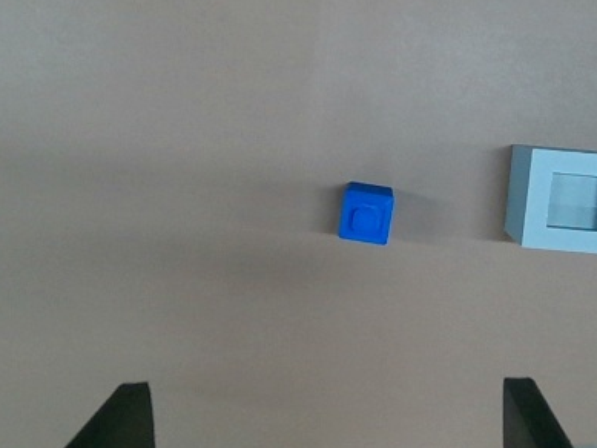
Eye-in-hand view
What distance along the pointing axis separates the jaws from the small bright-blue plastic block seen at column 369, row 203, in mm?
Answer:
388 millimeters.
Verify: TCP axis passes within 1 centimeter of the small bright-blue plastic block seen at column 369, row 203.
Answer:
No.
